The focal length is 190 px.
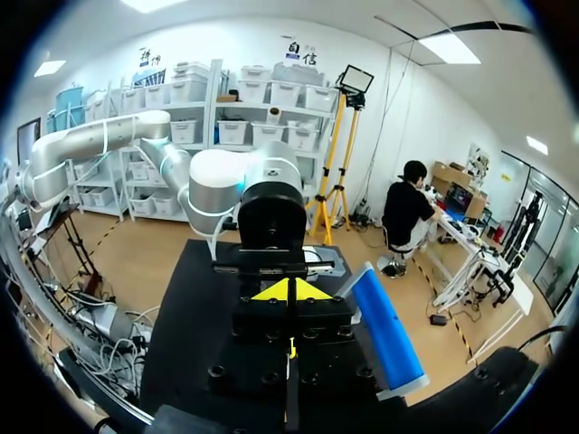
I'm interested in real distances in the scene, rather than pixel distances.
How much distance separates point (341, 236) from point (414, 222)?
1049 mm

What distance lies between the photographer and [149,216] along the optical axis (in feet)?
6.14

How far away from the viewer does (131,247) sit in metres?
1.51

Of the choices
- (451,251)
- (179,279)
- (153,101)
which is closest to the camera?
(179,279)

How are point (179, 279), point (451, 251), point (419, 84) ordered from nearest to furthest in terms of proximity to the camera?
point (179, 279), point (419, 84), point (451, 251)

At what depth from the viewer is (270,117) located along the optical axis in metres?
1.44

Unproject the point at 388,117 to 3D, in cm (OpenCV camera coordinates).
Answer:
(130.1, -129.1, 215.0)

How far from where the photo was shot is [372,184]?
8.594 ft

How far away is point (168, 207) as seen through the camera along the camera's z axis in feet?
6.08

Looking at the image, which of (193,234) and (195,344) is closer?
(195,344)

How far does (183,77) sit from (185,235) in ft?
5.49

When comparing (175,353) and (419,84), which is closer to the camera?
(175,353)

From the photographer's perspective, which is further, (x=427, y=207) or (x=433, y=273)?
(x=433, y=273)

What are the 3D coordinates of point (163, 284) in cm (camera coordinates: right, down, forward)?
(-111.7, 62.7, 127.2)

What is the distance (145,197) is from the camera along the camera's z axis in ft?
6.11

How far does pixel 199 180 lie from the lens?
28.4 centimetres

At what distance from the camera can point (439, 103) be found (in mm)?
2039

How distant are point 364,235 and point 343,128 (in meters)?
1.42

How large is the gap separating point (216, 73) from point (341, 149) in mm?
1708

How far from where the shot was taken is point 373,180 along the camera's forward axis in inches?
101.90

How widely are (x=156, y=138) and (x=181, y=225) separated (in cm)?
188.1

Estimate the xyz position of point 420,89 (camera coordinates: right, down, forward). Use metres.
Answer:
(1.897, -1.831, 1.938)

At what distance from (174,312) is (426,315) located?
197.2 cm
